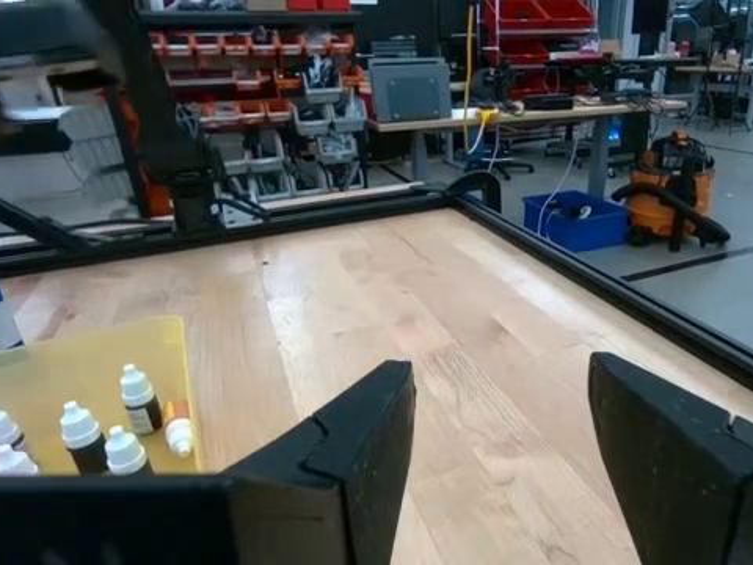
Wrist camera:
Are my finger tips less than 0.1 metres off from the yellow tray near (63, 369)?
No
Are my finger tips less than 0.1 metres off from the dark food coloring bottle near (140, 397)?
No
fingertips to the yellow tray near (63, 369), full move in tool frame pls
0.261 metres left, 0.108 metres down, 0.186 metres forward
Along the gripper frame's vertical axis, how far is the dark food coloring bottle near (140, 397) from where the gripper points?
0.120 metres down
